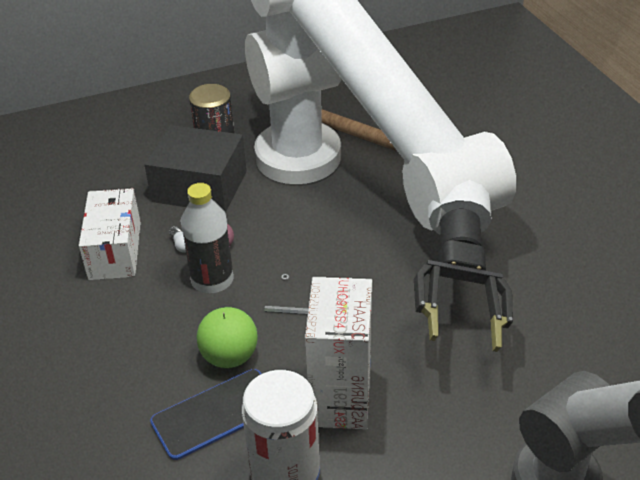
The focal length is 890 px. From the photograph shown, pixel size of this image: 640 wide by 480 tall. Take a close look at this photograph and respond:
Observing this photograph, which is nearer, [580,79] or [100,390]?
[100,390]

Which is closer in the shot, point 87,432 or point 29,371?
point 87,432

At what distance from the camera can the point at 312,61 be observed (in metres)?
1.332

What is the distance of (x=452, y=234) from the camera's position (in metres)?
1.161

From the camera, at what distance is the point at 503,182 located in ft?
3.972

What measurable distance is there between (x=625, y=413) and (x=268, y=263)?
62.1 centimetres

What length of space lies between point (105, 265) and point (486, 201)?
0.546 meters

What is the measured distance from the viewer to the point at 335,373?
1026mm

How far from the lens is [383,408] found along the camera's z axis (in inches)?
43.96

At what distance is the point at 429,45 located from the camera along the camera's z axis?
5.814 feet

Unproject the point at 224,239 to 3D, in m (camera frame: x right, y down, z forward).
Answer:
(-0.131, -0.001, 1.228)

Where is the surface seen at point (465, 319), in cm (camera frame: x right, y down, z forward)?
(20.0, 10.9, 122.5)

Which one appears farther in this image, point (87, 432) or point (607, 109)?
point (607, 109)

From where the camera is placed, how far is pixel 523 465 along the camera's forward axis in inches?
39.75

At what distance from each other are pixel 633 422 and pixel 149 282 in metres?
0.731

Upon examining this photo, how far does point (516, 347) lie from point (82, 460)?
0.571 meters

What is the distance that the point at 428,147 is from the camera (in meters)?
1.208

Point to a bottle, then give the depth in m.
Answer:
[206,241], 1.208 m
